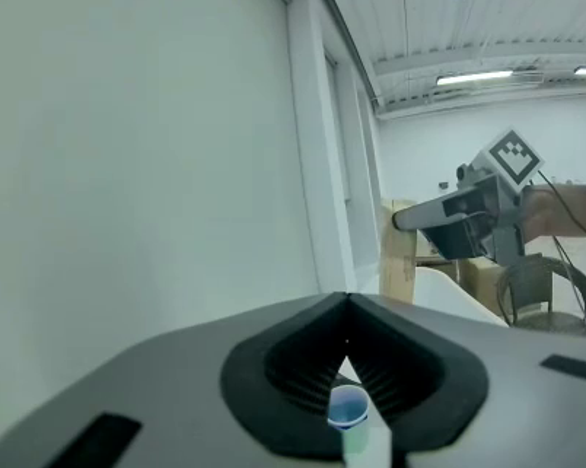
Between the spot at (534,131) and the spot at (340,51), how far is it?
A: 3.84 meters
B: 2.02 meters
Answer: A
Say whether the spot at (247,180) is located less than 0.49 meters from the camera that shot this.
A: No
B: Yes
Answer: A
Quick one: the spot at (366,219) or the spot at (376,96), which is farther out from the camera?
A: the spot at (366,219)
B: the spot at (376,96)
Answer: B
Estimate depth: the spot at (312,236).
A: 1.75 meters
B: 1.20 meters
C: 2.55 meters
Answer: B
